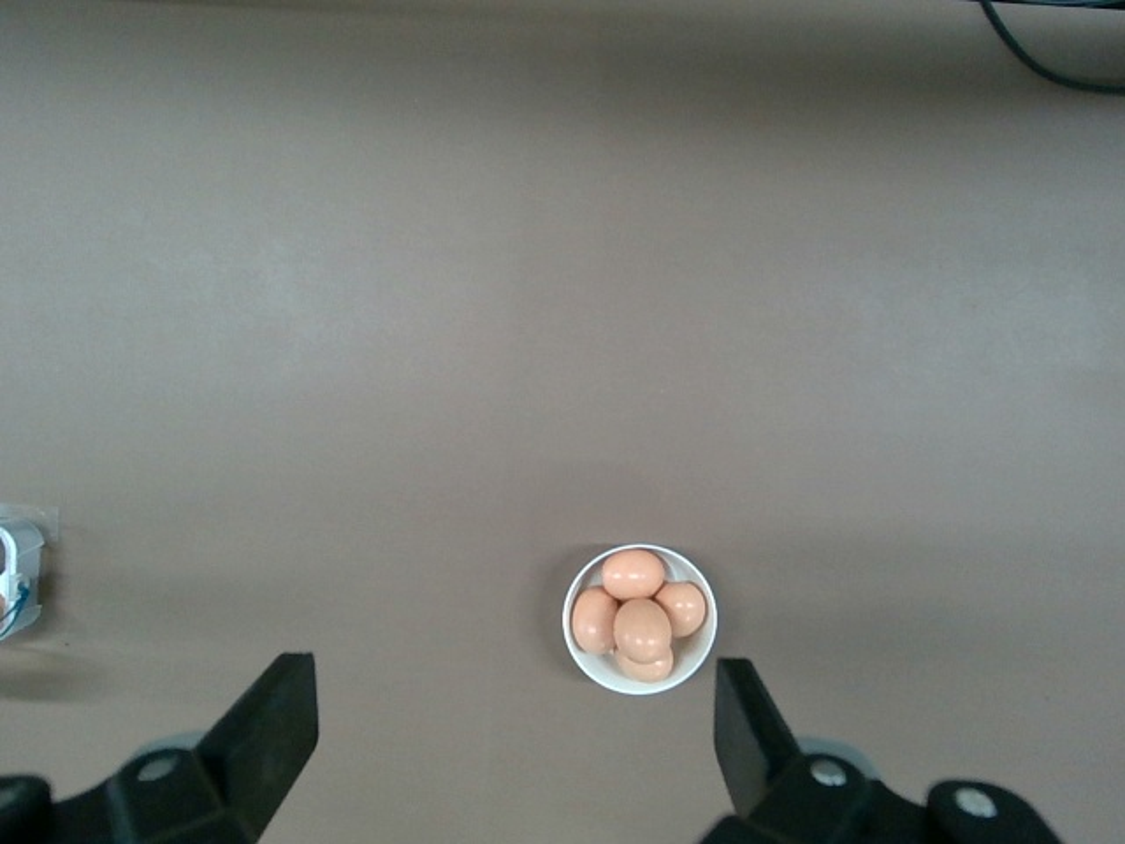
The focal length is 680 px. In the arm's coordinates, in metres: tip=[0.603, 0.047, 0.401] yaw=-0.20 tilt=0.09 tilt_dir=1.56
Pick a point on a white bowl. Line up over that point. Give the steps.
White bowl: pixel (693, 649)
Spot straight below the gripper: (557, 483)
Gap right in the picture ≈ 0.107 m
Gap up in the picture ≈ -0.129 m
Picture right, in the arm's axes = (cos(yaw), sin(yaw)) = (cos(-0.20), sin(-0.20)) = (0.980, -0.199)
Picture up, in the arm's axes = (-sin(yaw), cos(yaw)) = (0.199, 0.980)
Move = gap right · picture right + gap up · picture up = 0.107 · (0.980, -0.199) + (-0.129) · (0.199, 0.980) = (0.079, -0.148) m
New position = tip + move = (0.603, 0.047) + (0.079, -0.148) = (0.682, -0.101) m
Length of the move = √(0.079² + (-0.148)²) = 0.168 m
Lined up to begin with (within 0.02 m)? 0.168 ≥ 0.02, so no
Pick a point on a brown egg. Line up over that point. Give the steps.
Brown egg: pixel (642, 628)
Spot straight below the gripper: (557, 483)
Gap right in the picture ≈ 0.063 m
Gap up in the picture ≈ -0.100 m
Picture right, in the arm's axes = (cos(yaw), sin(yaw)) = (cos(-0.20), sin(-0.20)) = (0.980, -0.199)
Picture up, in the arm's axes = (-sin(yaw), cos(yaw)) = (0.199, 0.980)
Move = gap right · picture right + gap up · picture up = 0.063 · (0.980, -0.199) + (-0.100) · (0.199, 0.980) = (0.042, -0.111) m
New position = tip + move = (0.603, 0.047) + (0.042, -0.111) = (0.645, -0.064) m
Length of the move = √(0.042² + (-0.111)²) = 0.119 m
Lined up to begin with (within 0.02 m)? 0.119 ≥ 0.02, so no
